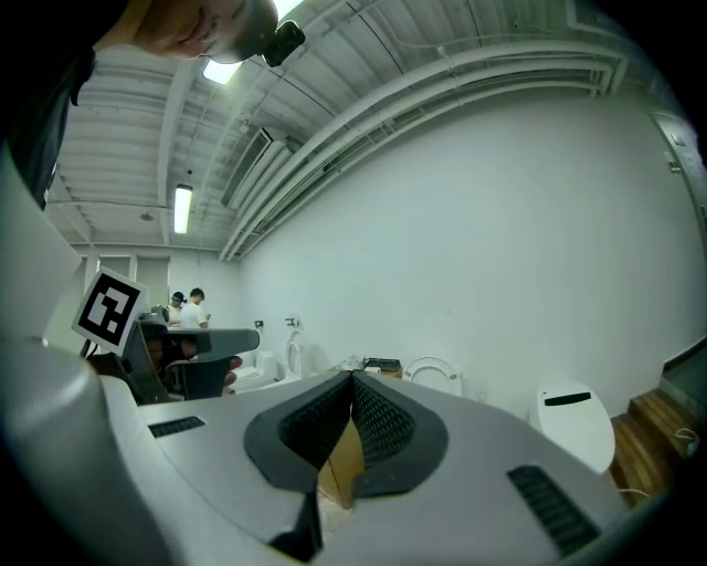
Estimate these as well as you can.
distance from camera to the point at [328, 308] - 5.5 ft
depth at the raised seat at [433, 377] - 2.8 ft
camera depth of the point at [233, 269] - 11.1 ft
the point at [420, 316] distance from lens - 3.7 ft
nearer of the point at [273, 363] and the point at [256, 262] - the point at [273, 363]
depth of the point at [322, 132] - 3.5 ft
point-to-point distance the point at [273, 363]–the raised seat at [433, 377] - 6.8 ft
